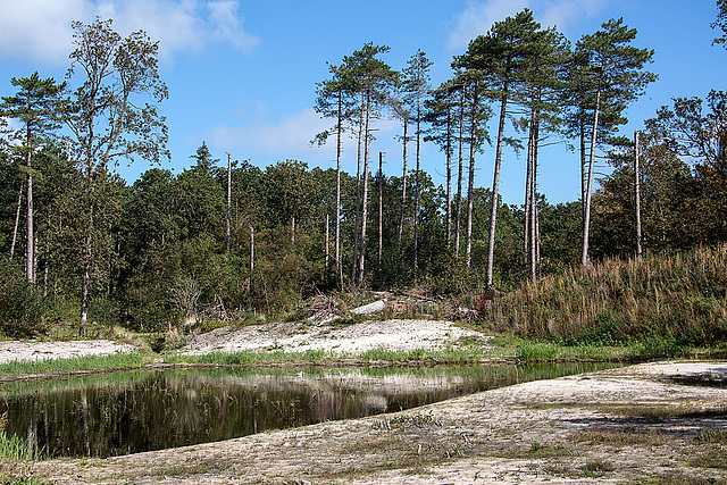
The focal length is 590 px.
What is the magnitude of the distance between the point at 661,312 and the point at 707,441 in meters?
13.8

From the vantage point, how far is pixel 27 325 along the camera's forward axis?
27.3m

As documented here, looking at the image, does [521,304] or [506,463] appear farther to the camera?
[521,304]

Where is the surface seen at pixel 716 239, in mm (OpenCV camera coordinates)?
(17209, -166, 28594)

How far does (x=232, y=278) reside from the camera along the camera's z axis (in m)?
35.1

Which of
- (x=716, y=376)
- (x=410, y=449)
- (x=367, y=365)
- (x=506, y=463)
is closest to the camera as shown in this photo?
(x=506, y=463)

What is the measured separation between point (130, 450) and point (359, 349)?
1235 cm

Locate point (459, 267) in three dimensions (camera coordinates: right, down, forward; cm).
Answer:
(489, 127, 2984)

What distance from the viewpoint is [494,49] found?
104 ft

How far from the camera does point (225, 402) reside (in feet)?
40.3

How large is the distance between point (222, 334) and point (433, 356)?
12509mm

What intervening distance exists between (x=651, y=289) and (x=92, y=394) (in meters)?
17.2

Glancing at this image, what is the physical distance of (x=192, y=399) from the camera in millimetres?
12945

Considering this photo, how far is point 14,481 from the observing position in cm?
561

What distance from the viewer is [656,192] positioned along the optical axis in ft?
130

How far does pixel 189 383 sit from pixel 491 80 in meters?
24.0

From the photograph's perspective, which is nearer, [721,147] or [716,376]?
[716,376]

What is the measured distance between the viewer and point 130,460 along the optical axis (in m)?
7.28

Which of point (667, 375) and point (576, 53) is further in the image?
point (576, 53)

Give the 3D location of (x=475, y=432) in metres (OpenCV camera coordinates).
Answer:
(1.42, 2.41, 7.44)

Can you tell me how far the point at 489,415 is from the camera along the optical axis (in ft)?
28.4

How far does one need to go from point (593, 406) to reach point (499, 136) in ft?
82.3

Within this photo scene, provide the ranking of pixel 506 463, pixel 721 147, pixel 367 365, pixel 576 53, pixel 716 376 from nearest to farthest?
pixel 506 463 → pixel 716 376 → pixel 367 365 → pixel 721 147 → pixel 576 53
